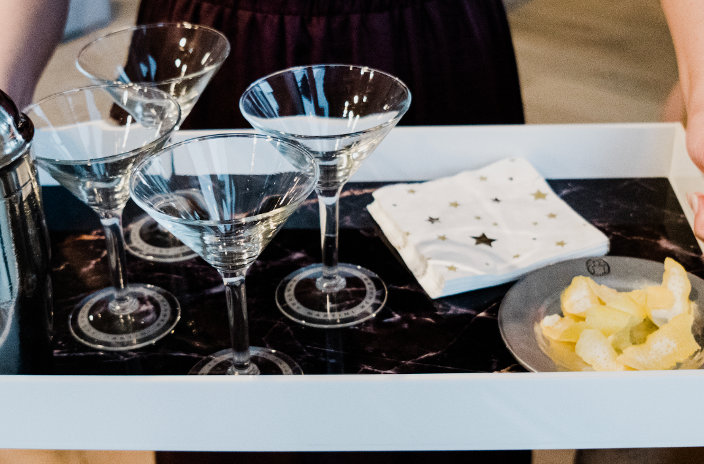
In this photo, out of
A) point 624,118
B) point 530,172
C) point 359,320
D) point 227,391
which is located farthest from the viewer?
point 624,118

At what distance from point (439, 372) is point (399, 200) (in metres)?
0.22

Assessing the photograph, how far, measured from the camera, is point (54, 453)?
1.55 meters

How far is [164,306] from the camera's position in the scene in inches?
28.7

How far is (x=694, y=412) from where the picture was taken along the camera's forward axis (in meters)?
0.60

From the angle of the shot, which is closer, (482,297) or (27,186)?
(27,186)

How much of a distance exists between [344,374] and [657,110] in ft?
7.36

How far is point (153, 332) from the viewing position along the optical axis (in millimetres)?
698

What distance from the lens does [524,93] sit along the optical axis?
108 inches

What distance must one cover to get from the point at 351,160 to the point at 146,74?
30 centimetres

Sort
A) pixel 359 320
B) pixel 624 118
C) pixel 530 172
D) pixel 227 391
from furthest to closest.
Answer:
pixel 624 118
pixel 530 172
pixel 359 320
pixel 227 391

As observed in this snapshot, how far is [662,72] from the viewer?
9.53 ft

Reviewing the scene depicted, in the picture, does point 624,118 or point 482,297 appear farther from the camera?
point 624,118

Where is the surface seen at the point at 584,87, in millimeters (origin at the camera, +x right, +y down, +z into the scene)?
(704, -437, 2811)

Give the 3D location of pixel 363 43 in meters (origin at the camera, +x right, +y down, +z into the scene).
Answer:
(0.01, -0.21, 1.01)

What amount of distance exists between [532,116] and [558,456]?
1331mm

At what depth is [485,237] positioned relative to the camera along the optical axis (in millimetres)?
799

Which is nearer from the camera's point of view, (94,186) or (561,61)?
(94,186)

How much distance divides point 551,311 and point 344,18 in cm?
44

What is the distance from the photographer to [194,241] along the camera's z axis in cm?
60

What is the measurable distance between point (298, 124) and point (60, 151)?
0.20 metres

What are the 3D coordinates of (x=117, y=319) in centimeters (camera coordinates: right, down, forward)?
(-18, 7, 71)

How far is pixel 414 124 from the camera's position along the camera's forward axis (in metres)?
1.07
